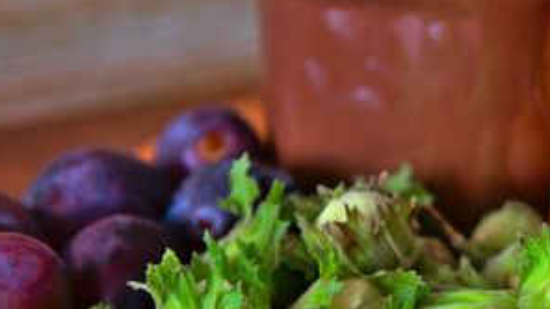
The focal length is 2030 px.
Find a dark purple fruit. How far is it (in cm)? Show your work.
Pixel: (93, 190)
Edge pixels: (25, 201), (170, 181)
Size in pixels = sqrt((170 - 25)^2 + (201 - 181)^2) = 146 px
Actual size: about 4.0 cm
Distance from the camera = focal length * actual size / size in pixels = 2030 * 4.0 / 146 = 55.6 cm
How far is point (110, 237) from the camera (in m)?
0.51
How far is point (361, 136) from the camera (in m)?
0.56
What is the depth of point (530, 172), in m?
0.57
